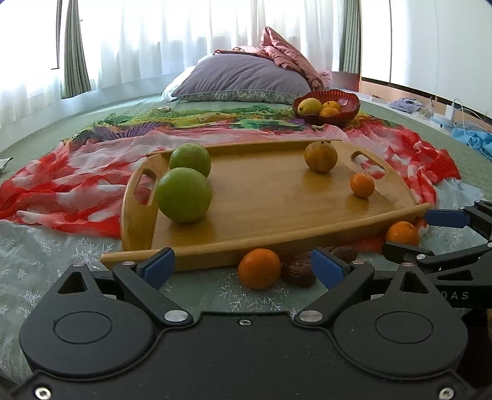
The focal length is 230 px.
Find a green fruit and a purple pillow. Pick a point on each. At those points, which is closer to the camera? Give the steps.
Green fruit: pixel (193, 156), depth ~ 28.9 cm
Purple pillow: pixel (223, 77), depth ~ 96.9 cm
Comparison: 28.9 < 96.9
Closer to the camera: green fruit
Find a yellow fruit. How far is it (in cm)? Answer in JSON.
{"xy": [310, 106], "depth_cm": 62.5}
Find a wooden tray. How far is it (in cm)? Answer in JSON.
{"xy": [269, 200], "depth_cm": 27.8}
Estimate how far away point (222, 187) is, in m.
0.305
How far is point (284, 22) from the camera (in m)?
1.408
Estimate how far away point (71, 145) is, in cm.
48.3
